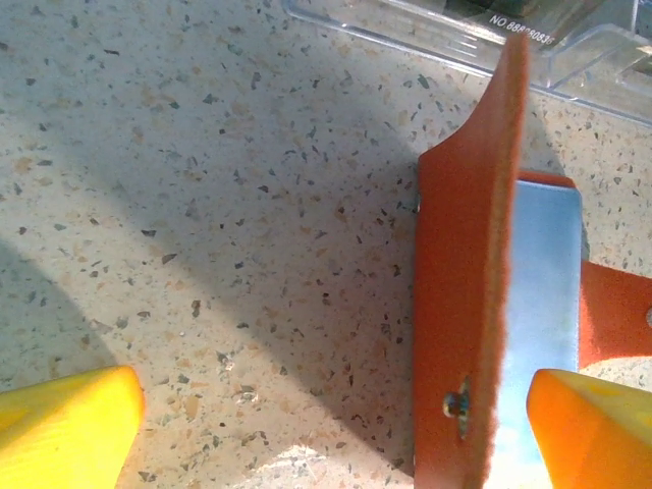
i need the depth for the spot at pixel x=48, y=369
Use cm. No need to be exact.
approximately 9 centimeters

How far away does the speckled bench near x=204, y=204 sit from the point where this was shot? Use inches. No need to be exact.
approximately 4 inches

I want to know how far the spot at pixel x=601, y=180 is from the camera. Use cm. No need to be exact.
approximately 16 centimeters

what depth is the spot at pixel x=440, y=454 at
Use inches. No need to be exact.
approximately 4 inches

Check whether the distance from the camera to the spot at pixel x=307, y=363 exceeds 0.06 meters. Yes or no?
yes

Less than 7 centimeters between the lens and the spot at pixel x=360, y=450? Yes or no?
no

